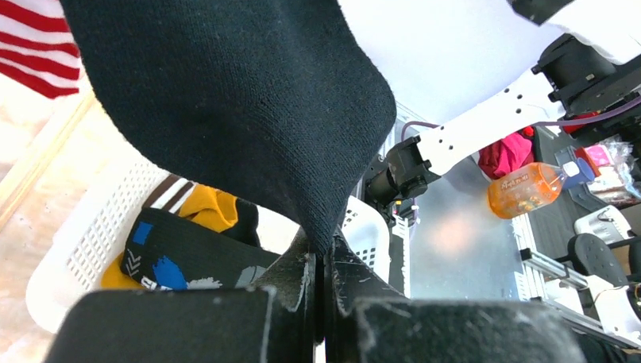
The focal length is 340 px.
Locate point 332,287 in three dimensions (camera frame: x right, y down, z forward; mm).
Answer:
(3, 25, 80)

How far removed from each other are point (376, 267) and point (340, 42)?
1.287ft

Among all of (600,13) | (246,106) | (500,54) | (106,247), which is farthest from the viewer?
(500,54)

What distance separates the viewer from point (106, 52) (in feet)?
0.299

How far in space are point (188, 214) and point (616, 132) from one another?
480.3 cm

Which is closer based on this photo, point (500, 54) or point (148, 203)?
point (148, 203)

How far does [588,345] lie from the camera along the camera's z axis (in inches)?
34.32

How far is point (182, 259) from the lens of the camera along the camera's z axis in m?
0.370

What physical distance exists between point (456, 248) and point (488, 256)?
0.113m

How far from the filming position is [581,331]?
849 millimetres

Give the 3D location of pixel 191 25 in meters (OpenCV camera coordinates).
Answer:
(-0.033, -0.040, 0.088)

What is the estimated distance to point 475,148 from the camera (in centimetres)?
52.1

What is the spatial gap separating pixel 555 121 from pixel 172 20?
0.501 m

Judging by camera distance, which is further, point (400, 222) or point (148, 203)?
point (400, 222)

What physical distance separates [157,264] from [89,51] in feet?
1.047

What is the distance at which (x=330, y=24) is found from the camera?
116mm

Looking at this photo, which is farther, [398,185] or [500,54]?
[500,54]

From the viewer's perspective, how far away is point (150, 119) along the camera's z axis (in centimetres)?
10.5

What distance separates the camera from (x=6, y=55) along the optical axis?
286 millimetres

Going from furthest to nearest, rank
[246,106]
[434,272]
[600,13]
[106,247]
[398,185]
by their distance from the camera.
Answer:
[434,272], [398,185], [106,247], [600,13], [246,106]

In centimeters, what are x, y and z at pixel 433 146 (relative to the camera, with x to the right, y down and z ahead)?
(17.9, -5.5, 54.5)

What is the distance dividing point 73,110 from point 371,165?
499 mm

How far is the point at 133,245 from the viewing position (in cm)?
36.9
